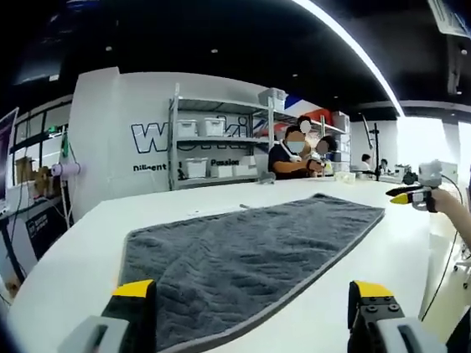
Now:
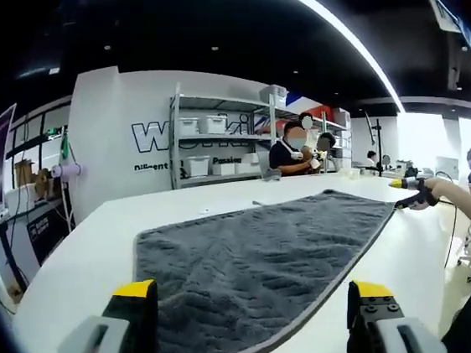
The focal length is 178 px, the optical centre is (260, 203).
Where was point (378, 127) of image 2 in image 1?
[376, 131]
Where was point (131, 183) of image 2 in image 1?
[130, 183]
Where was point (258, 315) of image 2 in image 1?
[220, 309]
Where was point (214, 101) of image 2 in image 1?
[213, 104]
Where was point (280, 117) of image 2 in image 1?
[279, 120]
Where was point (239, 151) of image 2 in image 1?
[237, 153]
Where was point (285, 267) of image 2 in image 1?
[255, 268]
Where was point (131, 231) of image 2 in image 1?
[123, 230]
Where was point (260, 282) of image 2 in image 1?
[228, 280]
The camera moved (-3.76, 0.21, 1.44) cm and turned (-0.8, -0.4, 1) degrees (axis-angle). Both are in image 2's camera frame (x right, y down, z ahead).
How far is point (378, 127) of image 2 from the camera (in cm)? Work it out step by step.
Same point in image 1: (376, 131)
Lens distortion: too large to triangulate
Estimated depth ≈ 190.1 cm
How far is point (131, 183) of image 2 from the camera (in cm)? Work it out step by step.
Same point in image 1: (130, 183)
Lens distortion: too large to triangulate
Estimated depth ≈ 223.8 cm
